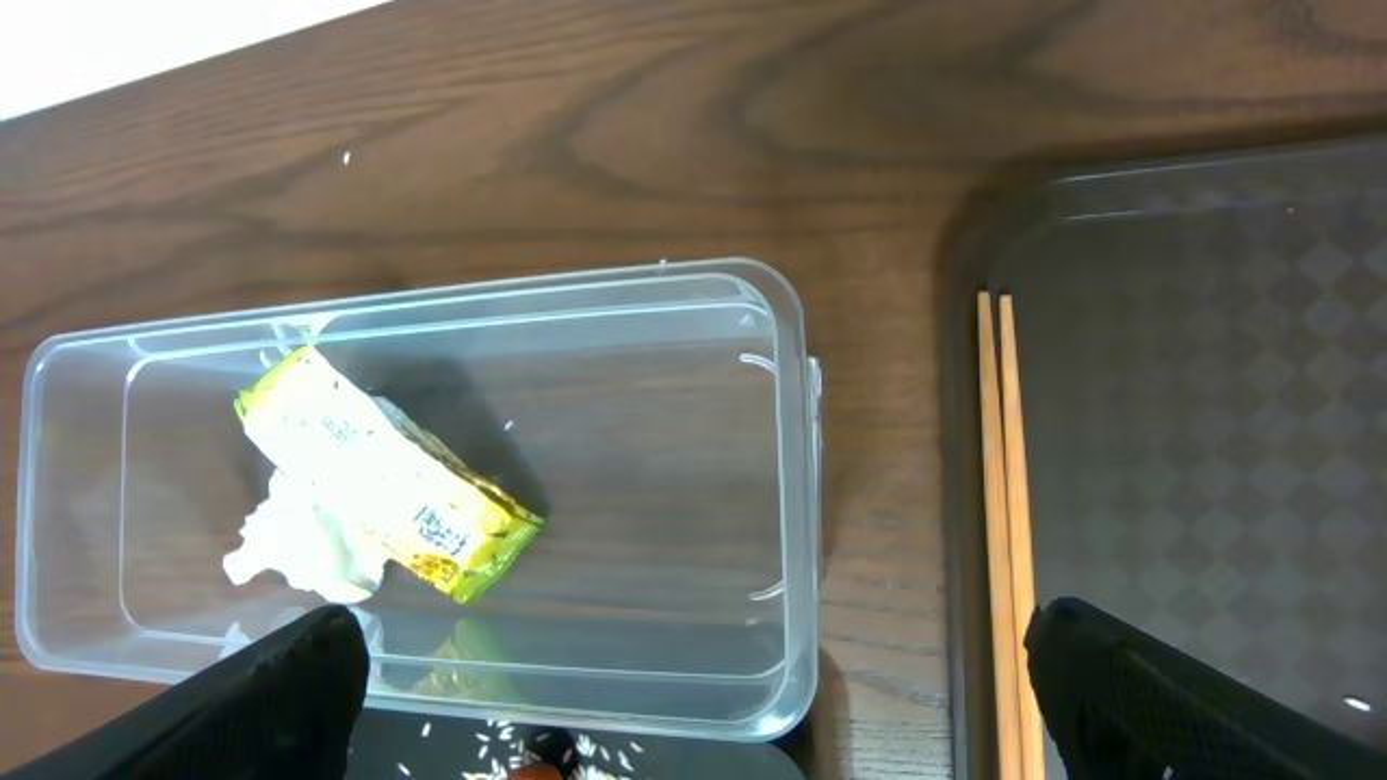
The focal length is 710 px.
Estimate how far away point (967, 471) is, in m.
0.26
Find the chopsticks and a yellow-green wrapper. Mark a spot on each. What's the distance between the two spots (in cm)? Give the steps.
Chopsticks: pixel (1002, 521), depth ≈ 25.6 cm
Yellow-green wrapper: pixel (402, 488), depth ≈ 29.4 cm
Difference across the image ≈ 23.5 cm
Depth difference = 29.4 − 25.6 = 3.8 cm
Distance = √(difference across the image² + depth difference²) = √(23.5² + 3.8²) = 23.8 cm
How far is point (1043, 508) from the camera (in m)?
0.26
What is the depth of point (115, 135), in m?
0.42
